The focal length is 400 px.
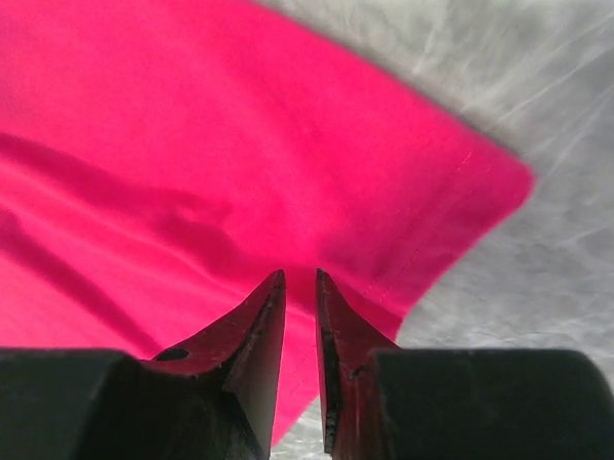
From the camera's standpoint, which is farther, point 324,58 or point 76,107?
point 76,107

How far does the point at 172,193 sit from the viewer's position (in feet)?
0.558

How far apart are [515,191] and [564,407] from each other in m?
0.118

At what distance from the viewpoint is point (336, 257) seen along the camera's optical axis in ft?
0.547

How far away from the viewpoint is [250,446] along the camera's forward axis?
0.076 meters

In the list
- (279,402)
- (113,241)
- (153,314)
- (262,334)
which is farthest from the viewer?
(279,402)

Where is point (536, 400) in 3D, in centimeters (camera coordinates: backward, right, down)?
(-3.1, 1.8, 1.3)

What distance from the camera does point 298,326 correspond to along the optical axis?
0.198 meters

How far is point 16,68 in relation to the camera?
151 mm

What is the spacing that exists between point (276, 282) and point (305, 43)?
75 millimetres

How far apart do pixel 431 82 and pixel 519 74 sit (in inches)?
0.97

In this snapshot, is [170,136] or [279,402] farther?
[279,402]

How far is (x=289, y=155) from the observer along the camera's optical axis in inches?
5.68

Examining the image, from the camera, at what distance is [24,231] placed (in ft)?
0.676

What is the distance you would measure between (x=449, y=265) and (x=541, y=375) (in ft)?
0.433

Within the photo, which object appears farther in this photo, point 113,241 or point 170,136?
point 113,241

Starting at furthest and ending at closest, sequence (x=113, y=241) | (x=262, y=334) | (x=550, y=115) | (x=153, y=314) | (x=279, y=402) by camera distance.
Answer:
(x=279, y=402), (x=153, y=314), (x=113, y=241), (x=550, y=115), (x=262, y=334)

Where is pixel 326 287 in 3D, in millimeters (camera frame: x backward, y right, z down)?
(-125, 6, 18)

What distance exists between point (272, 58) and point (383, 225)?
0.071 m

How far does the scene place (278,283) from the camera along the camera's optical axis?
0.132m

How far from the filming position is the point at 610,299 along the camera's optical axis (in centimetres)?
15.1

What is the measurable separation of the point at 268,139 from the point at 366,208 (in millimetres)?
44

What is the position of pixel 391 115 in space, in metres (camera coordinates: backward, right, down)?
(-0.130, 0.027, -0.037)
